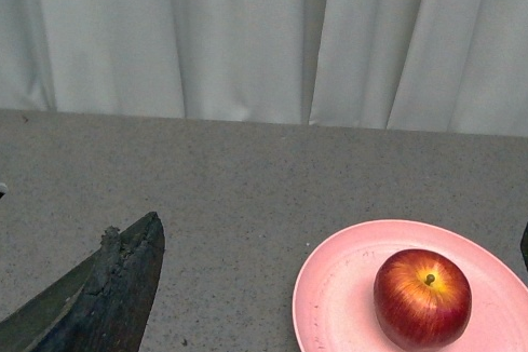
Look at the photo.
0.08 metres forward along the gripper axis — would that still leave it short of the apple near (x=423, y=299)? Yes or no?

Yes

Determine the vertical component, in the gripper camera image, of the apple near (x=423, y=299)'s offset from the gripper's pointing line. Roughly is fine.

Down 0.20 metres

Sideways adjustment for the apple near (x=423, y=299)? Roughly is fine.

Right 0.09 metres

